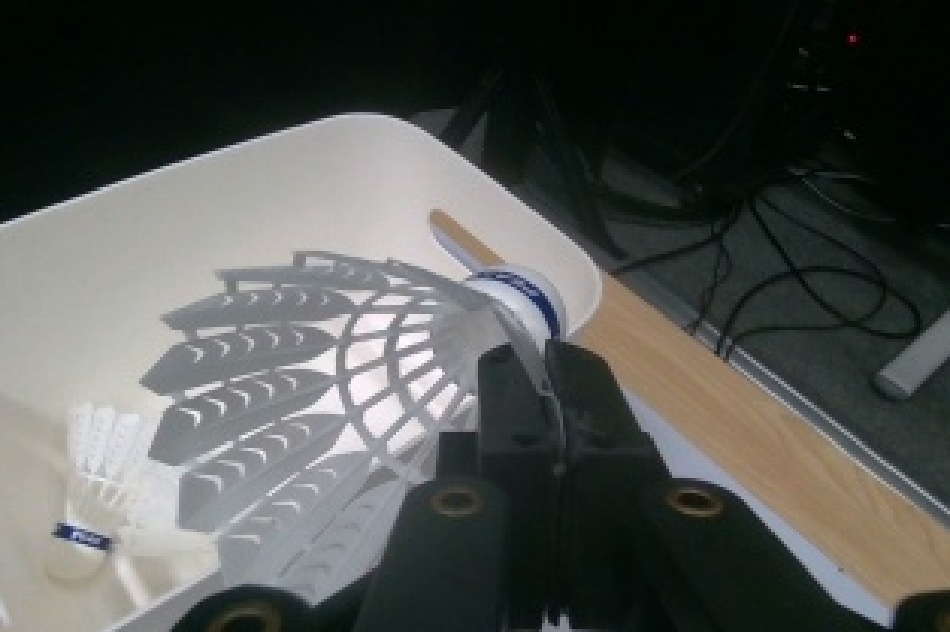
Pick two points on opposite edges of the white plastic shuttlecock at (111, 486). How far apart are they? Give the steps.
Actual size ≈ 7.2 cm
Edges: (92, 407), (127, 551)
Size in the image = √((127 - 92)² + (551 - 407)²) = 148 px
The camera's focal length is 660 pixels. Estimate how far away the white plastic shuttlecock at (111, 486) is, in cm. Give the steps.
Distance from the camera = focal length × actual size / size in the image = 660 × 7.2 / 148 = 32.1 cm
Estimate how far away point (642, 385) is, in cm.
46.8
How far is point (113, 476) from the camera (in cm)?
31.1
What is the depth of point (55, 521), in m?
0.318
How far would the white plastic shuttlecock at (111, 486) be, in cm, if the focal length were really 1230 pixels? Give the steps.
Distance from the camera = focal length × actual size / size in the image = 1230 × 7.2 / 148 = 59.8 cm
